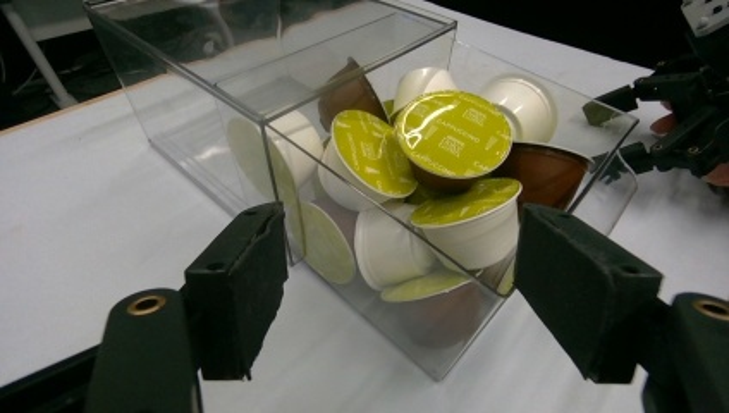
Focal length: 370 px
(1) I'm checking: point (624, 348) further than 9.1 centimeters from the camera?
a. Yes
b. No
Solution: b. No
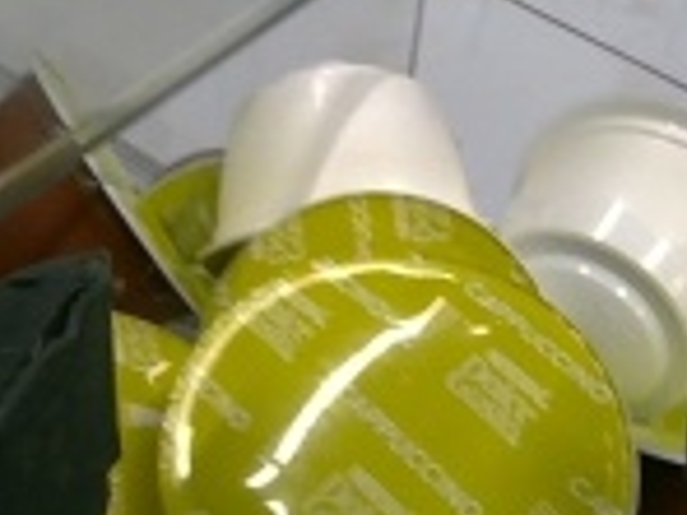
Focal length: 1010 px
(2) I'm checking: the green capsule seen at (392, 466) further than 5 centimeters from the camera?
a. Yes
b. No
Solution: a. Yes
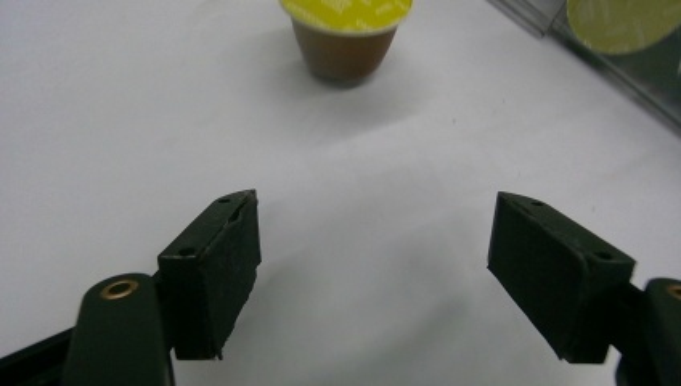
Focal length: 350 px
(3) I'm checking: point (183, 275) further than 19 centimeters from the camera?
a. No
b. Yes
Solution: a. No
